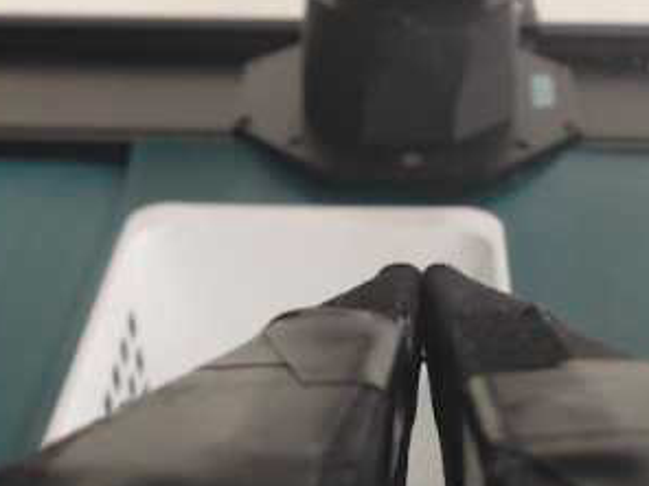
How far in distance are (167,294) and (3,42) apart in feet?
1.74

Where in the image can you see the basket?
(198, 276)

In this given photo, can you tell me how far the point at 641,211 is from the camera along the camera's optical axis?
31.79 inches

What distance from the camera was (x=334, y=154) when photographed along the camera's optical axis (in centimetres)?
79.8

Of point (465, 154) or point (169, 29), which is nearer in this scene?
point (465, 154)

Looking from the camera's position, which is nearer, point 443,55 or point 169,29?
point 443,55

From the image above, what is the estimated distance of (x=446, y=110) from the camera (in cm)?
77.5

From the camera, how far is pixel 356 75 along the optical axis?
772 mm

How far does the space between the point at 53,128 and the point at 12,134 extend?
0.083ft

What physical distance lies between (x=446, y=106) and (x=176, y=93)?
0.750ft

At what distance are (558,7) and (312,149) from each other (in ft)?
2.29

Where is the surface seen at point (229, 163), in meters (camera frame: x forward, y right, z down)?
(0.830, -0.056, -0.047)

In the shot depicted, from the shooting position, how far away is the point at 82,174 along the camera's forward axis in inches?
34.38

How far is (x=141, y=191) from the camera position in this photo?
803 millimetres

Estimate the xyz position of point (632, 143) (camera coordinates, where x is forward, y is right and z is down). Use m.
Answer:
(0.867, 0.194, -0.063)

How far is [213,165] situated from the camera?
2.715ft

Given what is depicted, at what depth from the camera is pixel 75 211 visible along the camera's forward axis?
2.715 ft
